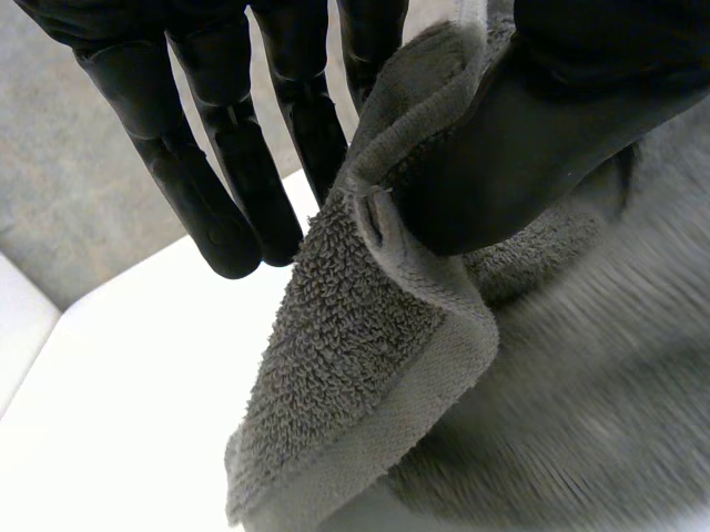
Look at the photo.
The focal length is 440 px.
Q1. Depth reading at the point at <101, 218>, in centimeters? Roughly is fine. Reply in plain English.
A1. Roughly 65cm.

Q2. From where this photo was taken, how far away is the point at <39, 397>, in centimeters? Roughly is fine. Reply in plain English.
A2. Maybe 48cm.

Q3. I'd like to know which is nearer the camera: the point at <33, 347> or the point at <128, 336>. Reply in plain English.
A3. The point at <128, 336> sits closer.

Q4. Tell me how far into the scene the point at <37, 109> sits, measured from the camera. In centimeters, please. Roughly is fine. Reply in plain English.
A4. That's 58cm.

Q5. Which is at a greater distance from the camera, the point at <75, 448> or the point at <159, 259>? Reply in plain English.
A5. The point at <159, 259> is more distant.

